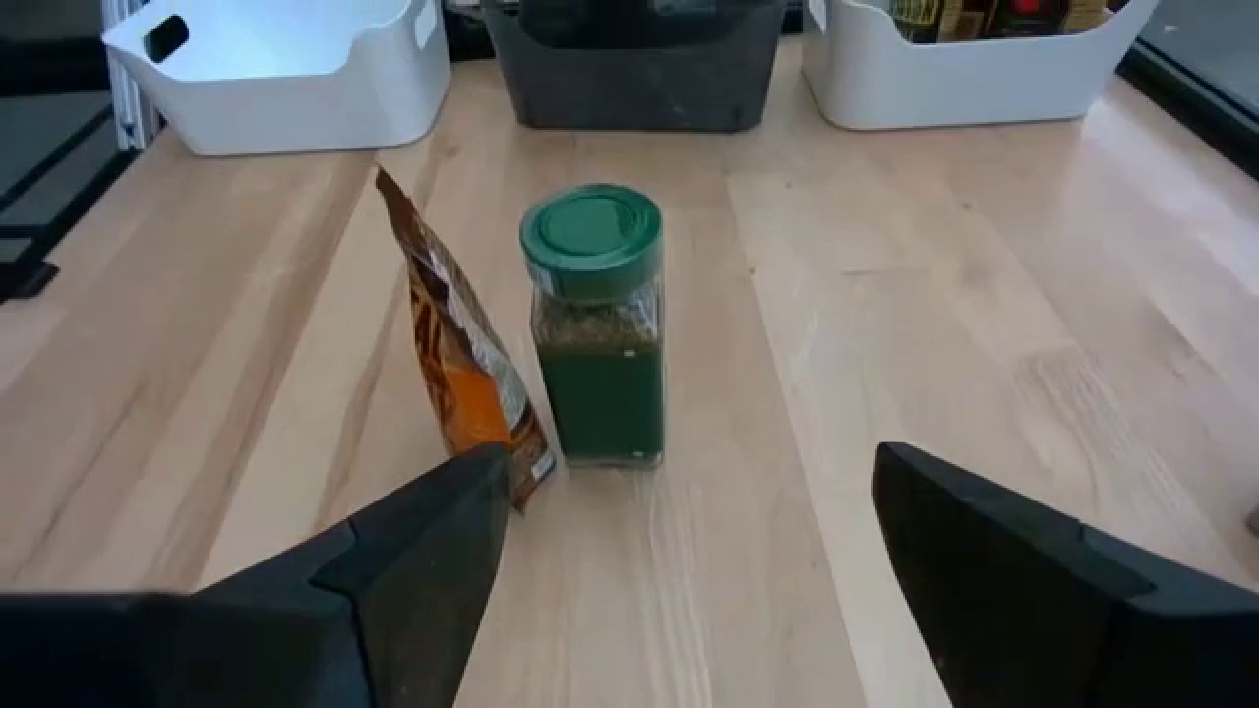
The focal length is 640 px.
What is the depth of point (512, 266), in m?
0.355
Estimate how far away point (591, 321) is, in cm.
20.1
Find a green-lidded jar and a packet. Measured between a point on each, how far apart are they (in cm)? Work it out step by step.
Green-lidded jar: at (595, 325), depth ≈ 20.2 cm
Packet: at (465, 374), depth ≈ 19.3 cm
Gap in the image plane ≈ 4.1 cm
Depth gap = 20.2 - 19.3 = 0.9 cm
Straight-line distance = sqrt(gap in the image plane^2 + depth gap^2) = sqrt(4.1^2 + 0.9^2) = 4.2 cm
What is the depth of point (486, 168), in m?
0.427
